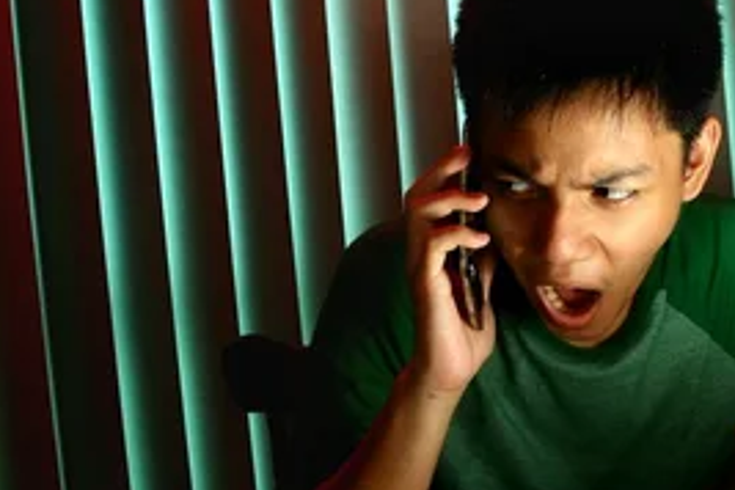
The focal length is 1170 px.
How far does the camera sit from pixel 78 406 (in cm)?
195

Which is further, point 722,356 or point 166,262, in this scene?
point 166,262

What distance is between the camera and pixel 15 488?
1.92 meters

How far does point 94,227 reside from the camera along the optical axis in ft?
6.34

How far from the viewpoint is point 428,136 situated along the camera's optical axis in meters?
2.04

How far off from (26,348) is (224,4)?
2.09 feet

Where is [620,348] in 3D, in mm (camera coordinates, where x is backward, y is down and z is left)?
(-1367, 123, -300)

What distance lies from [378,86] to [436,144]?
0.14 meters

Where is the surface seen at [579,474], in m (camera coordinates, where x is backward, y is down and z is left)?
(-1.38, 0.28, -0.25)

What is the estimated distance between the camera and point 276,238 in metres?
1.99

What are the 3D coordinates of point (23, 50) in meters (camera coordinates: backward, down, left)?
(-1.96, -0.30, 0.53)

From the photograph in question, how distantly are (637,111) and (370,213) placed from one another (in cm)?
94

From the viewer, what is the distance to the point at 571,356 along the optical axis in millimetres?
1362

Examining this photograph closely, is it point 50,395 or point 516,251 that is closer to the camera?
point 516,251

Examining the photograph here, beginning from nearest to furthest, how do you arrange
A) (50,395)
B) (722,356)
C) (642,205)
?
1. (642,205)
2. (722,356)
3. (50,395)

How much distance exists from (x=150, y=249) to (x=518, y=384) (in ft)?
2.61

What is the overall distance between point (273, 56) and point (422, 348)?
98 centimetres

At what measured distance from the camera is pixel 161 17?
199 cm

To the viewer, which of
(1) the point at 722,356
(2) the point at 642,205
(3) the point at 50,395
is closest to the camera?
(2) the point at 642,205

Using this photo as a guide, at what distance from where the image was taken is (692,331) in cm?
140

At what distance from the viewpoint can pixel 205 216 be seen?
197cm

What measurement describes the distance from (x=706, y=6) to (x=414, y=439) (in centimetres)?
60
